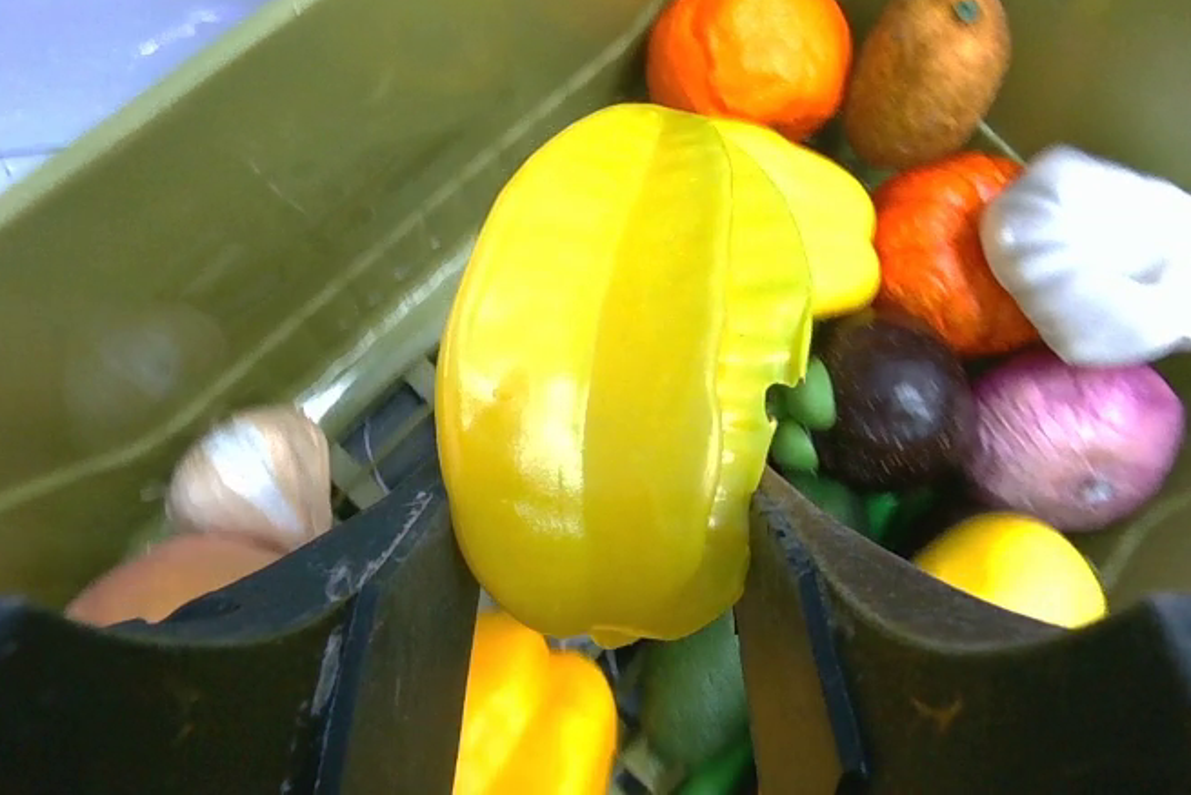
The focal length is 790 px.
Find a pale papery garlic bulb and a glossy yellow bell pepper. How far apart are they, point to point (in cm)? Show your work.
Pale papery garlic bulb: pixel (253, 472), depth: about 21.5 cm
Glossy yellow bell pepper: pixel (628, 330), depth: about 11.4 cm
Difference in the image plane: about 10.7 cm
Depth difference = 21.5 - 11.4 = 10.1 cm
Straight-line distance = sqrt(difference in the image plane^2 + depth difference^2) = sqrt(10.7^2 + 10.1^2) = 14.7 cm
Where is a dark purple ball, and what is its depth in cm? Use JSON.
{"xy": [1077, 441], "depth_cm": 25.5}
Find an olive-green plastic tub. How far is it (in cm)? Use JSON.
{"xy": [210, 271], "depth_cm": 18.2}
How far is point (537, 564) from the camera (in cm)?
11.2
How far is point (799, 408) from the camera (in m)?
0.253
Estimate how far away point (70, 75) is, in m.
0.283
